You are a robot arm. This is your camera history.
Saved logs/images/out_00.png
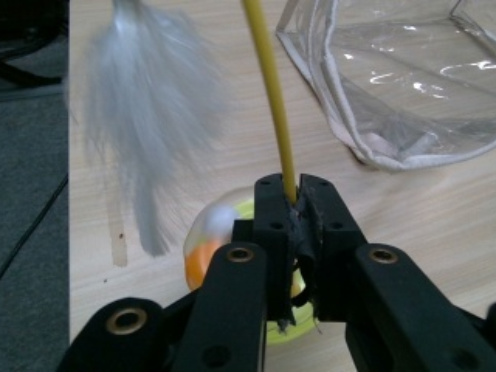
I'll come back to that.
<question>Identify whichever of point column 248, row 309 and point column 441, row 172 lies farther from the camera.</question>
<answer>point column 441, row 172</answer>
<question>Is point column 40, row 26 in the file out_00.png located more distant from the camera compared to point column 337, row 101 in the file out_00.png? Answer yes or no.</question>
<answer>yes</answer>
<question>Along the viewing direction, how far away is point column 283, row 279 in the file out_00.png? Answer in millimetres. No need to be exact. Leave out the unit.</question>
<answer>83</answer>
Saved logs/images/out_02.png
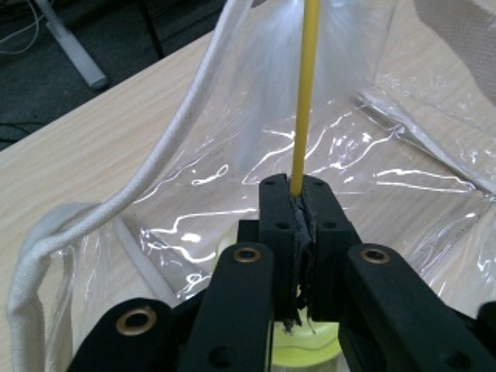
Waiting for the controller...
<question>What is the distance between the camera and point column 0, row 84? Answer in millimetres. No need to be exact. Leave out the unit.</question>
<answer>1396</answer>
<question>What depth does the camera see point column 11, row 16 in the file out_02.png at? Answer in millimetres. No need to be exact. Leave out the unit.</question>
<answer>1626</answer>
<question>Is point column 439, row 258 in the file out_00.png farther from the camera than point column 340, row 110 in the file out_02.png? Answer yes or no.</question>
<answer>no</answer>
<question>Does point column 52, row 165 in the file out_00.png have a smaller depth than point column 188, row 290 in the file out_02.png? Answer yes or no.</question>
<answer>no</answer>
